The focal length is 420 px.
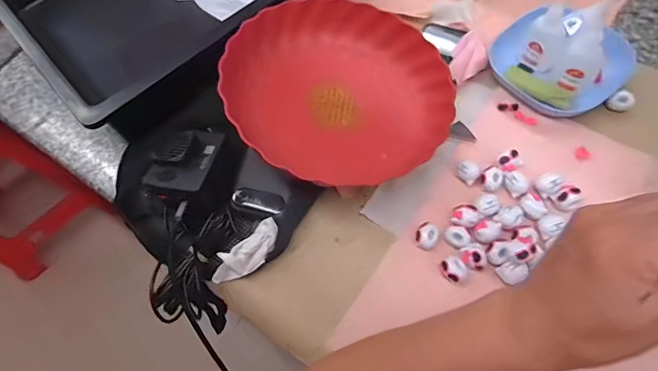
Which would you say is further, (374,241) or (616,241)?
(374,241)

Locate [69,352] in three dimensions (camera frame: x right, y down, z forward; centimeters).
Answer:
(-64.6, 41.6, 104.7)

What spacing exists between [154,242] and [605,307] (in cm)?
43.3

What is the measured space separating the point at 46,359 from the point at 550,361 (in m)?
1.13

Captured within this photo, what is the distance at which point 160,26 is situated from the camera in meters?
0.58

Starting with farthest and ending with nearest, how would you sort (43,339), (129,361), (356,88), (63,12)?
(129,361)
(43,339)
(63,12)
(356,88)

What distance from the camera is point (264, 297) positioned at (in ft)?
1.41

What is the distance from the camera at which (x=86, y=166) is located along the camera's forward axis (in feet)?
1.75

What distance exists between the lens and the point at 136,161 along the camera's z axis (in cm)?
50.6

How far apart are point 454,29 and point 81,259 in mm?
1167

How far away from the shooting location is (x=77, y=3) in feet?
1.91

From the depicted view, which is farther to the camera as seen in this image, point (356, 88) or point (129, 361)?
point (129, 361)

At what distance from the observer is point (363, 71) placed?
496 mm

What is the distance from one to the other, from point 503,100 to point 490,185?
0.11m

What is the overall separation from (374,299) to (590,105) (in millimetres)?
321

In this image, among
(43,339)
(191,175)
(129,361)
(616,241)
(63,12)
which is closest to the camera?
(616,241)

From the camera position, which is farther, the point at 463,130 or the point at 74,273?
the point at 74,273

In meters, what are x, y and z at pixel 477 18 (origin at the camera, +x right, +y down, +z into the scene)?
(0.190, -0.213, 0.537)

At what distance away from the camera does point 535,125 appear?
1.534ft

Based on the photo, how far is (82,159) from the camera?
1.761 ft

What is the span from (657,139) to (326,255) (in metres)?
0.36

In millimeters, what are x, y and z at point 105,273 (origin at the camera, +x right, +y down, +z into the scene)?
(-654, 258, 1232)

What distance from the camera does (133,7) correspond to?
0.59 metres
